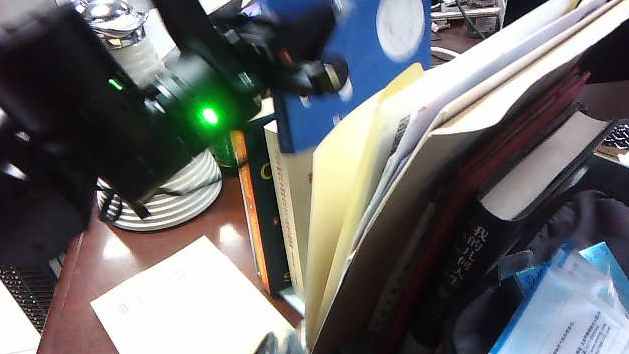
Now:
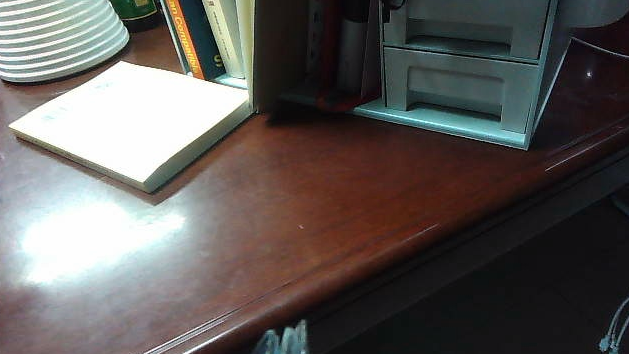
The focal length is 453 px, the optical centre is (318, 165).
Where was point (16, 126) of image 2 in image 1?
[96, 306]
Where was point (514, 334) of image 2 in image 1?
out of view
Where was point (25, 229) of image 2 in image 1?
out of view
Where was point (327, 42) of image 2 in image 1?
[391, 336]
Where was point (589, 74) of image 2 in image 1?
out of view
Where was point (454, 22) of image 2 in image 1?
out of view
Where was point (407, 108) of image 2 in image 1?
out of view
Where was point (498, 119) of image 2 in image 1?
out of view
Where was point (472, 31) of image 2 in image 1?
out of view
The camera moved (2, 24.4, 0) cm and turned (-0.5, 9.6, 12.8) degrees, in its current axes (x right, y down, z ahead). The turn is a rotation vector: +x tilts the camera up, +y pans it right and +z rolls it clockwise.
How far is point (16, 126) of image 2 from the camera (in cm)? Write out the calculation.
Same point in image 1: (96, 306)
Lens distortion: small
With the camera's turn undone = (96, 306) rotated by (0.5, -9.6, -12.8) degrees = (36, 374)
Parallax in y = 374 - 126 = 248 px
Pixels from centre = 374 - 165 = 209 px
Depth = (focal length × move down - pixels from centre × move ahead) / parallax = (453 × 24.4 - 209 × 0) / 248 = (11053.2 - 0) / 248 = 11053.2 / 248 = 44.6 cm
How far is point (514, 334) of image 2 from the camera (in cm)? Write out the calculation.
Same point in image 1: out of view, so can't triangulate
Estimated depth ≈ 96.2 cm
